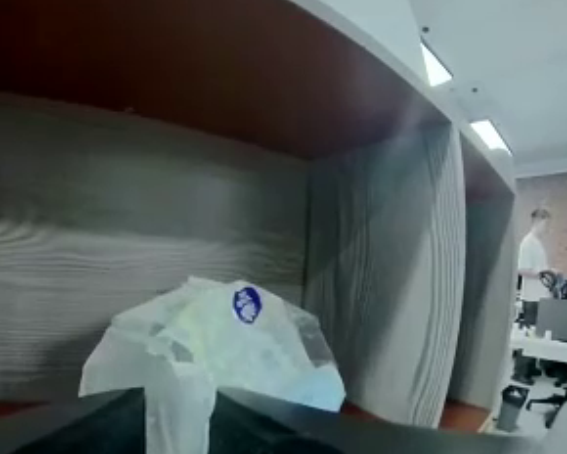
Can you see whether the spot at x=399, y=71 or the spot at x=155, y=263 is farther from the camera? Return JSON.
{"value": "spot at x=155, y=263"}
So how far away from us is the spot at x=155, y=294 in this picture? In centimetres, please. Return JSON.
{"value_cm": 18.7}
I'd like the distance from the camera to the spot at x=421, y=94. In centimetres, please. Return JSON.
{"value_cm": 17.0}
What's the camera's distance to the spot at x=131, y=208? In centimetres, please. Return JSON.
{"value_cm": 17.9}
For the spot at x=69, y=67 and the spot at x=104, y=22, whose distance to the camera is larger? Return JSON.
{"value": "spot at x=69, y=67"}
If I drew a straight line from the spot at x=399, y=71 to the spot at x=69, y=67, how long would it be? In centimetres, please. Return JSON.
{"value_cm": 17.3}
